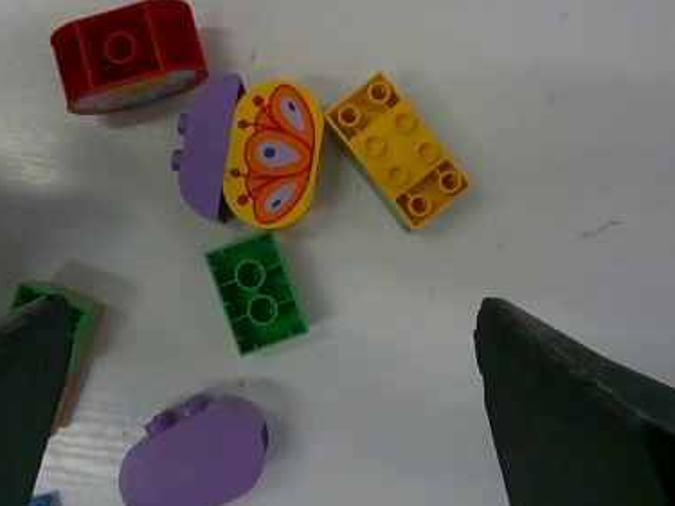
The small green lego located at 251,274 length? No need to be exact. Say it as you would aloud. Two inches
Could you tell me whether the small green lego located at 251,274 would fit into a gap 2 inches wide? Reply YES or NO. YES
